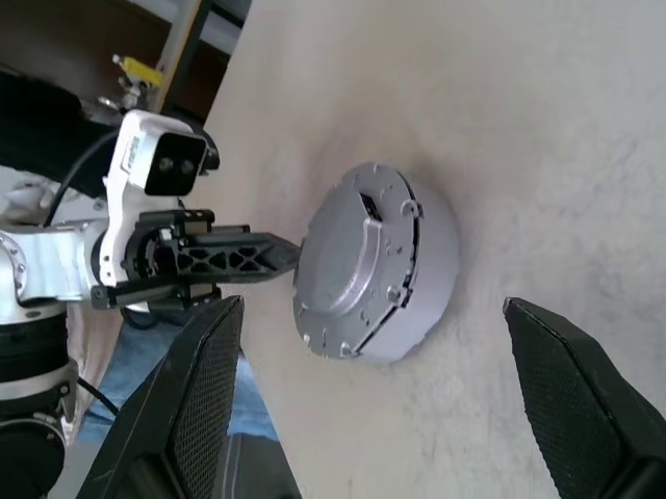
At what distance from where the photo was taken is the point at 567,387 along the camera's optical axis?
75 mm

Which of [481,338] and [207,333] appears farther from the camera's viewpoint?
[481,338]

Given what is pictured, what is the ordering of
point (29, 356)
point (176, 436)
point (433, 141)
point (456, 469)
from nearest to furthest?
point (176, 436) < point (456, 469) < point (433, 141) < point (29, 356)

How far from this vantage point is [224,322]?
0.292 feet

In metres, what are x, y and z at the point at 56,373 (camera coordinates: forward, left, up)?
(0.302, 0.204, -0.095)

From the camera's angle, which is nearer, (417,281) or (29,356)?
(417,281)

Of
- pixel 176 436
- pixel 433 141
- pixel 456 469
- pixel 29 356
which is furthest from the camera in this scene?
pixel 29 356

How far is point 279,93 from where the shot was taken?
0.420 metres

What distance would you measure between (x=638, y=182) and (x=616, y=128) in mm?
22

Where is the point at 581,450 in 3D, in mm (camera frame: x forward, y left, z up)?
(70, -43, -35)

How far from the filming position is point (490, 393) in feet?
0.486

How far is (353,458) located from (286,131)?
0.276 metres

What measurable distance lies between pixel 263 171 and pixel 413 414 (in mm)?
281

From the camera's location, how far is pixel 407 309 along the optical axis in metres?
0.158

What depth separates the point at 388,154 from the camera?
0.770 ft

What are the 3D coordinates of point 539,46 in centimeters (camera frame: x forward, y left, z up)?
(17.0, -8.7, 8.3)

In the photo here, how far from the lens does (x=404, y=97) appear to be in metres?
0.236

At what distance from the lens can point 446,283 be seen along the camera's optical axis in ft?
0.544

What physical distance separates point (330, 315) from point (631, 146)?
4.97 inches

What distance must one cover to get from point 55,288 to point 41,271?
0.014 m

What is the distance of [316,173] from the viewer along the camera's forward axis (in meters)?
0.297

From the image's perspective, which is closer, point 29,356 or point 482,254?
point 482,254

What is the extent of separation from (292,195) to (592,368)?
0.875 feet
